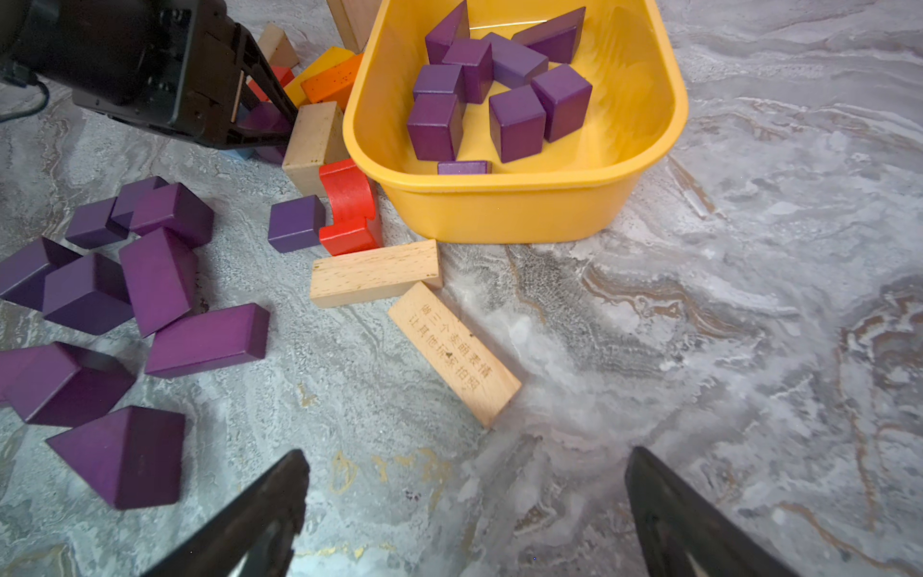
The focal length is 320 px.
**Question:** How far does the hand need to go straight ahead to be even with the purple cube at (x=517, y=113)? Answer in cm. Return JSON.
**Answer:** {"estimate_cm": 16.1}

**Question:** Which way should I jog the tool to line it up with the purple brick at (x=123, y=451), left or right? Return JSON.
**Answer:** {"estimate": "left"}

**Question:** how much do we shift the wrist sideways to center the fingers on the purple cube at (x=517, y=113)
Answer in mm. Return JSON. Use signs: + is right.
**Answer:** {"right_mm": 33}

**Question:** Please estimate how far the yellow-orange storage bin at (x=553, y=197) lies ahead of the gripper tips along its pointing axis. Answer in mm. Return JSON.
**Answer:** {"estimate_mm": 87}

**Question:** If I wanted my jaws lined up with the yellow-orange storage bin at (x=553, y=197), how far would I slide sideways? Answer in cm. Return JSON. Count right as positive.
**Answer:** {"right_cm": 4.0}

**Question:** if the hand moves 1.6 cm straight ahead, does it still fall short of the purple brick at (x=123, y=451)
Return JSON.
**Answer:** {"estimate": true}

